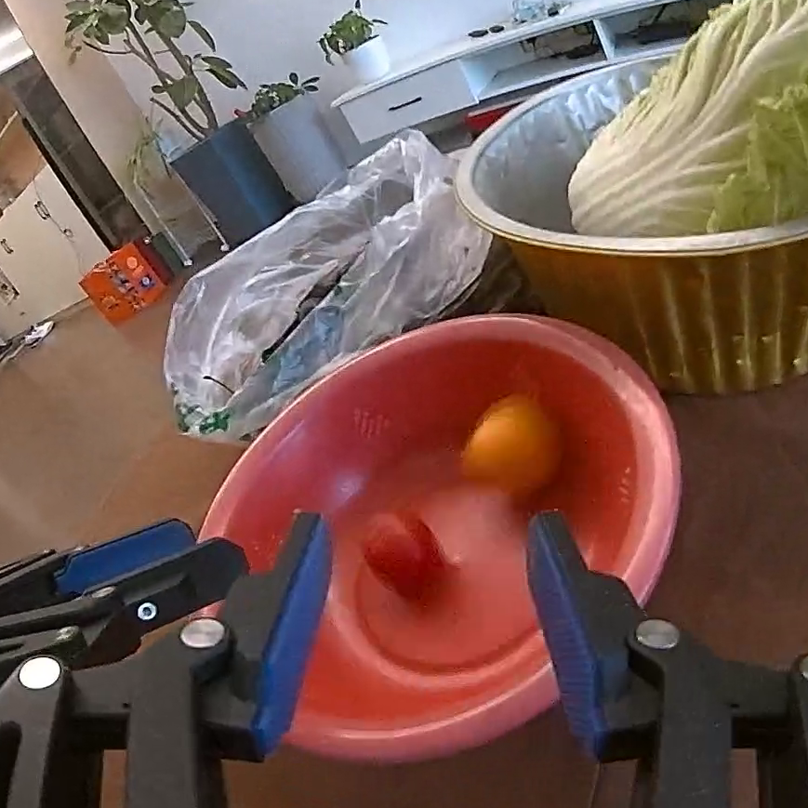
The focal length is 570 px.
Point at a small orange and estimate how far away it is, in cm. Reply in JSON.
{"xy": [514, 448], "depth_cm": 22.9}
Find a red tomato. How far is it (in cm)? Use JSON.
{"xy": [401, 549], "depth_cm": 22.2}
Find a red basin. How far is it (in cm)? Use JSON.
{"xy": [401, 679], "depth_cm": 20.1}
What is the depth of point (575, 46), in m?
1.759
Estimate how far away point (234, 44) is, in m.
2.102
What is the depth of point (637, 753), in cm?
6.3
